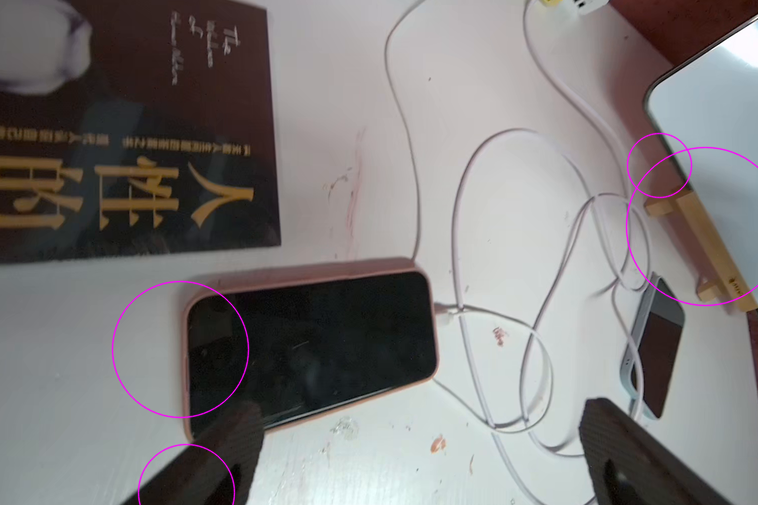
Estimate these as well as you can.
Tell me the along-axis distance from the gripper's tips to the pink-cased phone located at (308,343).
89 mm or so.
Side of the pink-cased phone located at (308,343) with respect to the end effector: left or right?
Confirmed: left.
